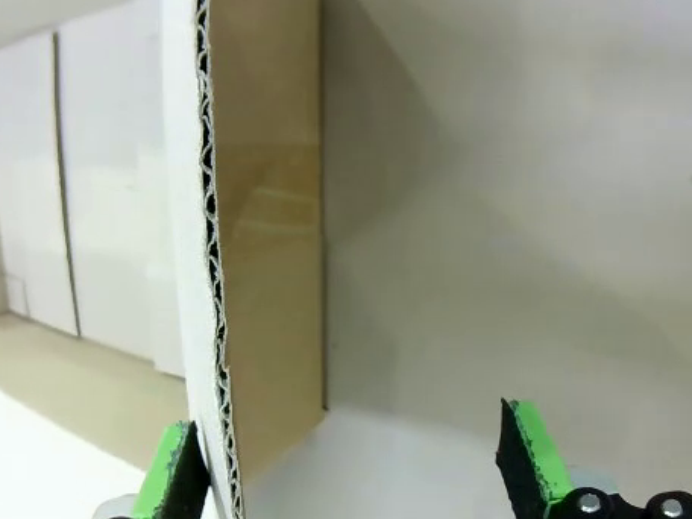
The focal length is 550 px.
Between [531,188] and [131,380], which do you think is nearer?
[531,188]

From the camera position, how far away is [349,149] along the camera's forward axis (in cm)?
26.7

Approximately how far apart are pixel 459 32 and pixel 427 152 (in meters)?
0.057

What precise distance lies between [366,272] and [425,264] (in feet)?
0.105

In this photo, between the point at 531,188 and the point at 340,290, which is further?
the point at 340,290

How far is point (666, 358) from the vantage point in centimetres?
21.2

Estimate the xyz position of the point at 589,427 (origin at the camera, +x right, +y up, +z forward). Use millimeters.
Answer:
(115, -77, 235)

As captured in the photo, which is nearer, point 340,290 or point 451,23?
point 451,23

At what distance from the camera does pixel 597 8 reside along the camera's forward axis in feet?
0.650

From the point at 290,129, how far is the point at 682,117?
16.7 cm

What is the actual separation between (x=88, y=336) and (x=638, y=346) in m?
0.374

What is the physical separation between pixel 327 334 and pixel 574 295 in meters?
0.131

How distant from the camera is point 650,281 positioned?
0.691 feet

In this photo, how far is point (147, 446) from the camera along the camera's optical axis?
0.255 metres

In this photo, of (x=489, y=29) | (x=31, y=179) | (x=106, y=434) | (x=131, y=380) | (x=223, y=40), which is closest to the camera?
(x=223, y=40)

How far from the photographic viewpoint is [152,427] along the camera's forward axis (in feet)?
0.909

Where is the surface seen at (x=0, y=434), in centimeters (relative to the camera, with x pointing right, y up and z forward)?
(-23.2, -11.5, 30.8)

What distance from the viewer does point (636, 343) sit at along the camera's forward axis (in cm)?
21.8

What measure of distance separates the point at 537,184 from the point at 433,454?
0.149 meters

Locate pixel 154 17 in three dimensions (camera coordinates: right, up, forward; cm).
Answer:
(-11.4, 14.8, 30.0)

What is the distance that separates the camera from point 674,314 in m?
0.207

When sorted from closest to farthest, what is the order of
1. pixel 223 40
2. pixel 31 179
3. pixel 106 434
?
pixel 223 40 < pixel 106 434 < pixel 31 179

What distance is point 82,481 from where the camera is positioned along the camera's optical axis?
25.9 centimetres
